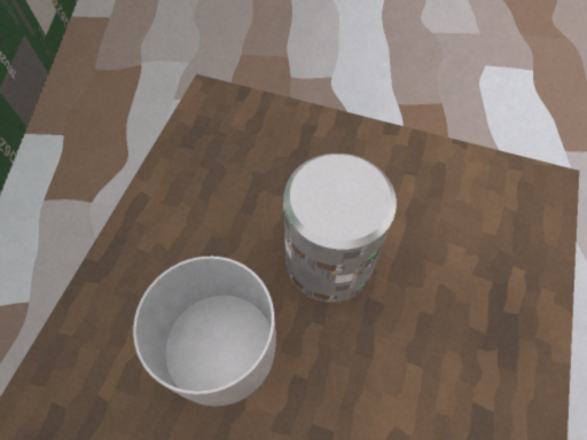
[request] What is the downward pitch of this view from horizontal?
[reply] about 61°
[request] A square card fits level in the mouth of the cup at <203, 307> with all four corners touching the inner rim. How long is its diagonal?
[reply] about 8.7cm
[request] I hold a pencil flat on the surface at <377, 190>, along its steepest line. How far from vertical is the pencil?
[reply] about 90°
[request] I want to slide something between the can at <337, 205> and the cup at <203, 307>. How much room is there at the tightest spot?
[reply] about 3.2cm
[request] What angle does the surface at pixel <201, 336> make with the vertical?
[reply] about 90°
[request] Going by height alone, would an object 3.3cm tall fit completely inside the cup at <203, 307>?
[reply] yes
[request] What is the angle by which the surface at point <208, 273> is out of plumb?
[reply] about 1°
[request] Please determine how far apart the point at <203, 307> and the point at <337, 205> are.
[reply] about 15.2cm
